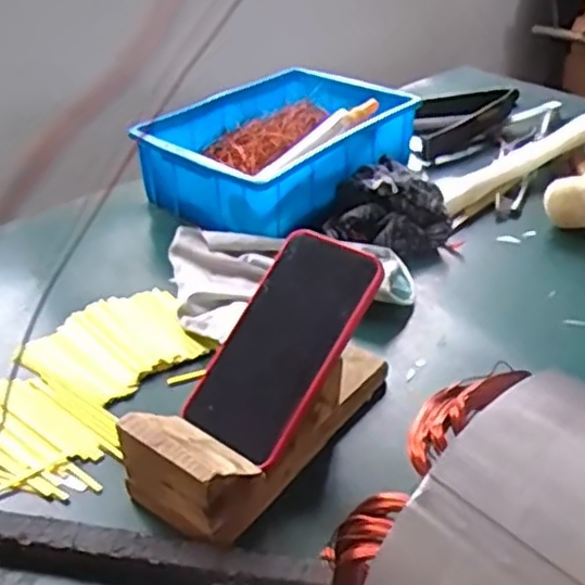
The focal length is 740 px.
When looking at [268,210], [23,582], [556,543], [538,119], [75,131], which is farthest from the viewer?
[75,131]

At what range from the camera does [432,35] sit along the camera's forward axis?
1.780 metres

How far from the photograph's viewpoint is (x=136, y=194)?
0.812 metres

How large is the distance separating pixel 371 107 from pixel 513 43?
1.118 meters

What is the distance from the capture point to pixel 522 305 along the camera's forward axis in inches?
26.13

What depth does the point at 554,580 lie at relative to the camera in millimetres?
235

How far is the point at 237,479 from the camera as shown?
1.444 feet

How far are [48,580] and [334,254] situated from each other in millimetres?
278

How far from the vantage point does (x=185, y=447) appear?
43.9 centimetres

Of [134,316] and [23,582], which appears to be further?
[134,316]

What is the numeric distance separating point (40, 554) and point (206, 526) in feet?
0.334

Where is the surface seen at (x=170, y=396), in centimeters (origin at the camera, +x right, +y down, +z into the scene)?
(-9.6, 8.2, 58.0)

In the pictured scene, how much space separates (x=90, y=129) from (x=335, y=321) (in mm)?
1255

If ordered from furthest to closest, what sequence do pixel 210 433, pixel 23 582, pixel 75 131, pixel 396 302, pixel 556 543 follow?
pixel 75 131
pixel 396 302
pixel 210 433
pixel 23 582
pixel 556 543

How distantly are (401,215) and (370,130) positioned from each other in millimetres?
137

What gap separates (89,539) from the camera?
0.440 metres

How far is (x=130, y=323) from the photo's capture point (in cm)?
66.1

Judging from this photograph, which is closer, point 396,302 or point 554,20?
point 396,302

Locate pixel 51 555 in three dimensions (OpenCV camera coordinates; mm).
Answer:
(-144, 156, 437)

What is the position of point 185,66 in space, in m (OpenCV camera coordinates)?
(-0.229, -0.480, 1.571)

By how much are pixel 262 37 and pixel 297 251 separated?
1.229 metres

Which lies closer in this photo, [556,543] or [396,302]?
[556,543]

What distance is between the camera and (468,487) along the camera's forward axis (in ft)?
0.838
